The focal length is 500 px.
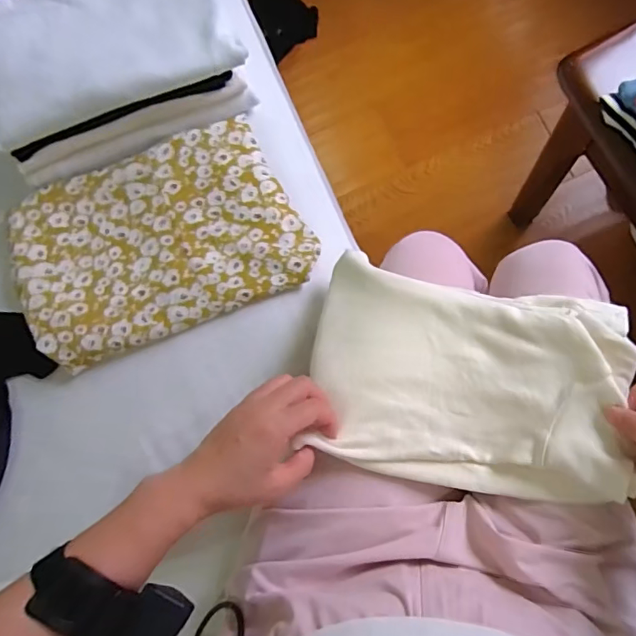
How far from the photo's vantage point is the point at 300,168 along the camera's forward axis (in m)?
0.57

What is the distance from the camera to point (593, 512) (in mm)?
374

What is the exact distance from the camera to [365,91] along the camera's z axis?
43.10 inches

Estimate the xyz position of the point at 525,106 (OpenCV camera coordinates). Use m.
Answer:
(0.451, -0.452, 1.044)

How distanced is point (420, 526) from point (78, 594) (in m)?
0.24

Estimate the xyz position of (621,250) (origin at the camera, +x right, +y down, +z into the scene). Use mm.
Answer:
(597, -131, 911)

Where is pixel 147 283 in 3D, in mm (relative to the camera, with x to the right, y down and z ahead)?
(-167, -33, 538)

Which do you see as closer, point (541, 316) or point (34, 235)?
point (541, 316)

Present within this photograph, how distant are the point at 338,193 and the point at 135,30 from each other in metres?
0.58

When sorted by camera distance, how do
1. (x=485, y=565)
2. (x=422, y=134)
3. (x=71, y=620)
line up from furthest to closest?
(x=422, y=134), (x=485, y=565), (x=71, y=620)

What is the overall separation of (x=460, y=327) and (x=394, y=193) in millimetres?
683

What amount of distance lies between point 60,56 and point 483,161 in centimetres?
78.0

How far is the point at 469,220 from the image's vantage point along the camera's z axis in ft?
3.36

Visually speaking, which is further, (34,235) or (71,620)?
(34,235)

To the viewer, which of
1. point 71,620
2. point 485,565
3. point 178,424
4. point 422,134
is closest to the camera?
point 71,620

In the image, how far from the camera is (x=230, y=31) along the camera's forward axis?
0.52 meters

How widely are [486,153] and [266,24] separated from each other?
53.1 cm

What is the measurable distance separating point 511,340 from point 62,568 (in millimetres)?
359

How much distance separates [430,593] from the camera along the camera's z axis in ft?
1.12

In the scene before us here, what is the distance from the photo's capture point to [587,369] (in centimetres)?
37.2

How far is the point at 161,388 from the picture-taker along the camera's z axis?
52.6 cm

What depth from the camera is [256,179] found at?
543 millimetres

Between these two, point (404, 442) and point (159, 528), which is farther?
point (404, 442)
